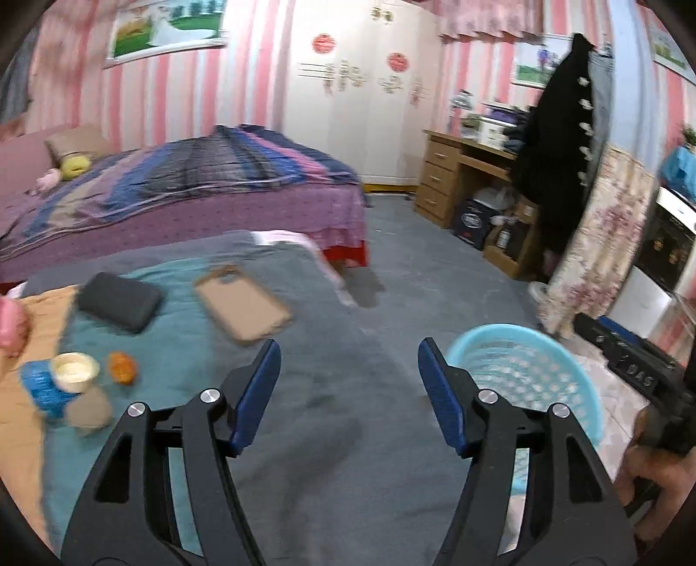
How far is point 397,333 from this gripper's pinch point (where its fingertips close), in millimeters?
926

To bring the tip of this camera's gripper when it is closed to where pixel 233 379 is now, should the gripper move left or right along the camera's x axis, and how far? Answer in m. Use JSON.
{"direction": "left", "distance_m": 0.039}

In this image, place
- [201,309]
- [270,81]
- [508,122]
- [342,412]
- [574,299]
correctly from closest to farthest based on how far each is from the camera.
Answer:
[342,412] → [201,309] → [574,299] → [508,122] → [270,81]

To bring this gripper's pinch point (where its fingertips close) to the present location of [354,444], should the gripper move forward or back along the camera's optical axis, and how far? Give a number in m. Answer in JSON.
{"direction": "forward", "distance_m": 0.062}

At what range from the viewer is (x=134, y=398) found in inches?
7.32

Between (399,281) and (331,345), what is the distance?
3.573 feet

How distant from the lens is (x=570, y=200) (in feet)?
3.108

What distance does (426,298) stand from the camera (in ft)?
4.054

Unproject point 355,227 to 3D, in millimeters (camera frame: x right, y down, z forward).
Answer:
(28, -189, 1023)

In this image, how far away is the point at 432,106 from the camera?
2.300 meters

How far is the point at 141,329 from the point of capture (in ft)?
0.837

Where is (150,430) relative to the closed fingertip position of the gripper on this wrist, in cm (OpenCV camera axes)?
(-5.7, 1.0, -7.8)

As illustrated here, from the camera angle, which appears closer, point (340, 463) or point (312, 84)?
point (340, 463)

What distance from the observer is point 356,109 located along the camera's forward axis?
6.760 feet

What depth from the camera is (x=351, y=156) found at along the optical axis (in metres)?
2.304

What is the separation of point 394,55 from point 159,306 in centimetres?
271.7

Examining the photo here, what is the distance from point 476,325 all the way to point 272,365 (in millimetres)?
1176

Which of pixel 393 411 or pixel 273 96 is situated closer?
pixel 393 411

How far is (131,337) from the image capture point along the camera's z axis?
24.5 cm

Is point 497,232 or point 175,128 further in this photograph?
point 175,128

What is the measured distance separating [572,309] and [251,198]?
1.418 m

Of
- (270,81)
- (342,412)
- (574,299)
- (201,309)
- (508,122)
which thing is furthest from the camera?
(270,81)

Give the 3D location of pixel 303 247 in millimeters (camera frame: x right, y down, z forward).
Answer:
(-75, -51, 448)

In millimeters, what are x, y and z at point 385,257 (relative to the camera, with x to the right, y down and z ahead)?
(211, -109, 1511)

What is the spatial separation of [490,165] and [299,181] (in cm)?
130.9

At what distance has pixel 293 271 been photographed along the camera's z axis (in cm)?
37.9

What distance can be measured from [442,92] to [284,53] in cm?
164.1
